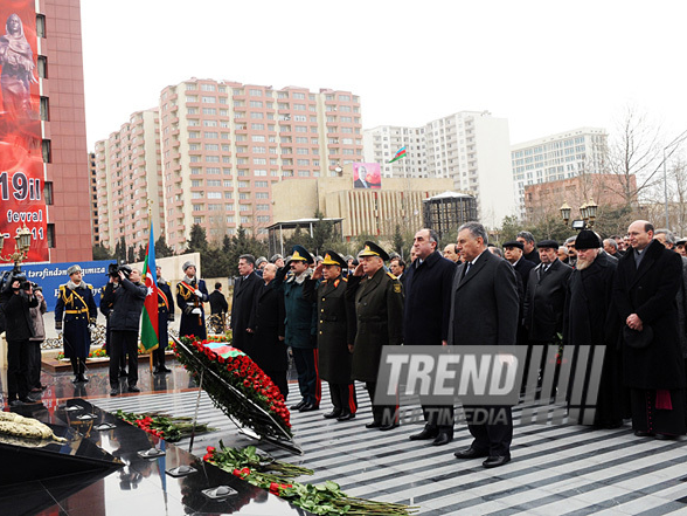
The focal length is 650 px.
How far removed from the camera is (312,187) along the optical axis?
7282cm

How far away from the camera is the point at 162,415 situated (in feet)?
24.1

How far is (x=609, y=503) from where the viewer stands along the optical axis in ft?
13.4

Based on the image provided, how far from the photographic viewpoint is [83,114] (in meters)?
38.4

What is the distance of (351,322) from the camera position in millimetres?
6866

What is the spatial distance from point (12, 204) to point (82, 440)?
3406 cm

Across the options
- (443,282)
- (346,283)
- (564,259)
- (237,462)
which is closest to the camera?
(237,462)

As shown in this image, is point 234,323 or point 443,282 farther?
point 234,323

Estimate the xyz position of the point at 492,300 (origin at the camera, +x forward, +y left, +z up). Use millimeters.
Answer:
(5104, -1167, -330)

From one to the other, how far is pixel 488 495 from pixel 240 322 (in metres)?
4.34

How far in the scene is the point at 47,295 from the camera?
21.9m

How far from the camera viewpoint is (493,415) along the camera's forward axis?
204 inches

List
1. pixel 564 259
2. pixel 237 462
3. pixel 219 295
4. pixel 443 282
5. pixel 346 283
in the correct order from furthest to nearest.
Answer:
pixel 219 295
pixel 564 259
pixel 346 283
pixel 443 282
pixel 237 462

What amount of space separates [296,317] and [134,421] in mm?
2149

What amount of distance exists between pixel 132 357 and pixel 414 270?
228 inches

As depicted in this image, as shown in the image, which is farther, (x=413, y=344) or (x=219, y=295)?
(x=219, y=295)

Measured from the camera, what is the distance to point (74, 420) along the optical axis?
637cm

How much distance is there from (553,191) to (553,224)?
3155 centimetres

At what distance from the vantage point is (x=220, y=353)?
18.5 feet

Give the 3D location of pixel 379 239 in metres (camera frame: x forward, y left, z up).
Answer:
(52.06, -2.86, 1.50)

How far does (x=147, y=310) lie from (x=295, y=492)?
23.2 ft

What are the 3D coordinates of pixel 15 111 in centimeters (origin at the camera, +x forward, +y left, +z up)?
(3555, 1813, 808)

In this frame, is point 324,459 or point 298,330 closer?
point 324,459
